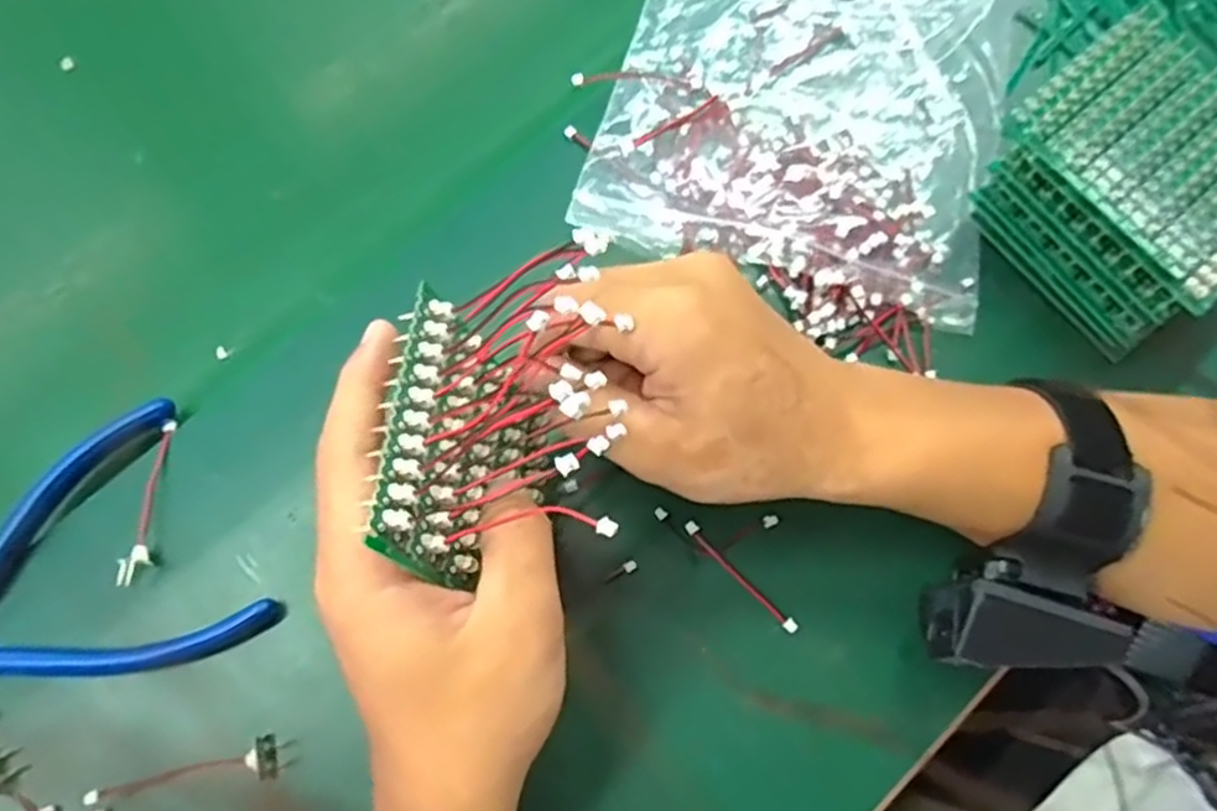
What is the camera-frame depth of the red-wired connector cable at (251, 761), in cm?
28.9
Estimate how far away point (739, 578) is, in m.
0.312
